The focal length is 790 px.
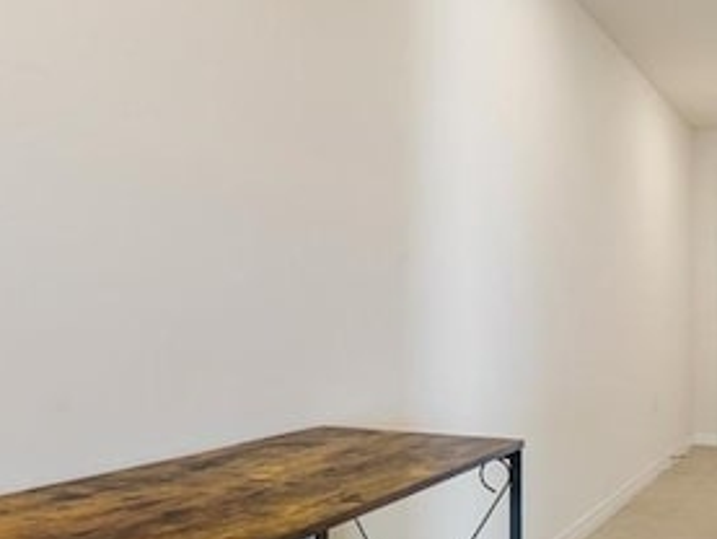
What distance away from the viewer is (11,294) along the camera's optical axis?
4.28ft

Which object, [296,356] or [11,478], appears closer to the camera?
[11,478]

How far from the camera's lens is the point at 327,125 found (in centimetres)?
193

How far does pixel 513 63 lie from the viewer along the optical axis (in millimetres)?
2827

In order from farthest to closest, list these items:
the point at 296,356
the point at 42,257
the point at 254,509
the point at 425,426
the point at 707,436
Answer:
the point at 707,436 → the point at 425,426 → the point at 296,356 → the point at 42,257 → the point at 254,509

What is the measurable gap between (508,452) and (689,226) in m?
4.45

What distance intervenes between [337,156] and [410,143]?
336mm

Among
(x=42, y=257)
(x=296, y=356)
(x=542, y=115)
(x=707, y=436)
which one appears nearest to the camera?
(x=42, y=257)

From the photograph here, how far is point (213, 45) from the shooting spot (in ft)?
5.37

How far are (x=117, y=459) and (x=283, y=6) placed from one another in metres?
1.01

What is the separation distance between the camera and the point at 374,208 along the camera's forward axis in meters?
2.07

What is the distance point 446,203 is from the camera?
93.6 inches

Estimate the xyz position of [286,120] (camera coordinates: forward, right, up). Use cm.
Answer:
(181, -14, 32)

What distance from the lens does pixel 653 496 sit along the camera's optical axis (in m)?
3.97

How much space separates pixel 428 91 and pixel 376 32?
0.27 meters

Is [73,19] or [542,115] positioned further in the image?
[542,115]

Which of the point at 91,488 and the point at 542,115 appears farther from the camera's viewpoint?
the point at 542,115

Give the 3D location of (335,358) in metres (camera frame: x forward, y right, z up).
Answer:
(1.92, -0.04, -0.22)

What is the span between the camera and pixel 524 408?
281 cm

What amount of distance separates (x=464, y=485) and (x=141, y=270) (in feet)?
4.47

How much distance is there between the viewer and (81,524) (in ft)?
3.53

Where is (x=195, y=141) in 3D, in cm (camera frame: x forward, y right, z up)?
(159, -29, 24)

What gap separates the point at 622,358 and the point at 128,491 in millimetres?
3154
